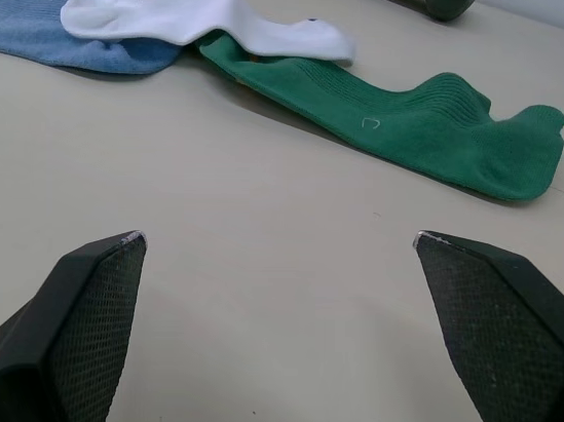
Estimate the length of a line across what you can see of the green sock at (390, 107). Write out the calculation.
Actual size: about 20.4 cm
Endpoints: (197, 42), (556, 164)
Size in the image = sqrt((556 - 197)^2 + (164 - 42)^2) = 379 px
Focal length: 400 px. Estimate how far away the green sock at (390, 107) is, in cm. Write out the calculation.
Depth = focal length * actual size / size in the image = 400 * 20.4 / 379 = 21.5 cm
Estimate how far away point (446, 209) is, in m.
0.187
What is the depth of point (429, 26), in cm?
40.5
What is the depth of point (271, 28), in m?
0.277
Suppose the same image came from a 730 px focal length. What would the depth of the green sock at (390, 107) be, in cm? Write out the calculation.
Depth = focal length * actual size / size in the image = 730 * 20.4 / 379 = 39.3 cm
